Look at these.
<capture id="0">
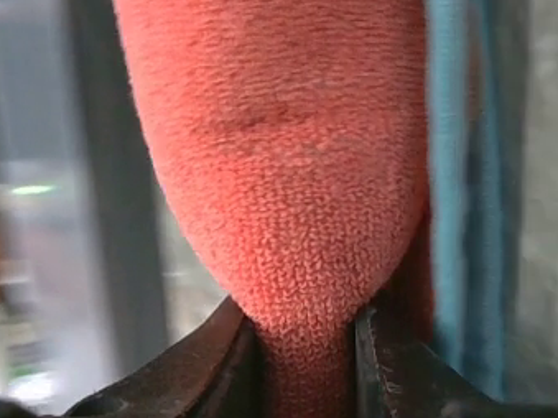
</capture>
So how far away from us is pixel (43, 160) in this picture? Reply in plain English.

It's about 52.1 cm away.

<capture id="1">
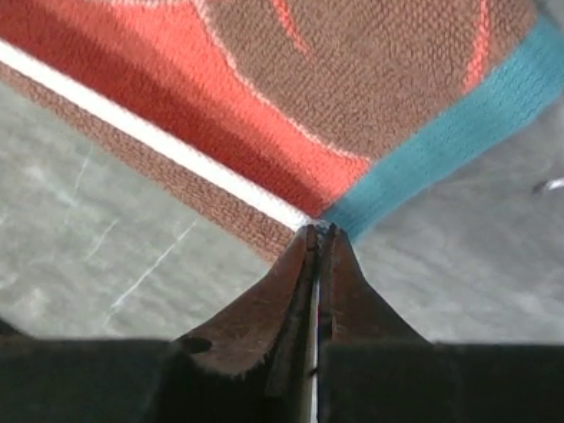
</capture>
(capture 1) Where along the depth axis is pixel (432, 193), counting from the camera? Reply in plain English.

That's 16.3 cm.

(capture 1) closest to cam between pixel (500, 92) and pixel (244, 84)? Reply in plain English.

Pixel (500, 92).

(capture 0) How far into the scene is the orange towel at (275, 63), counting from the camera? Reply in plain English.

The camera is 10.1 cm from the orange towel at (275, 63).

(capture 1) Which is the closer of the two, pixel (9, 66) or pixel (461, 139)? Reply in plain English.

Pixel (461, 139) is in front.

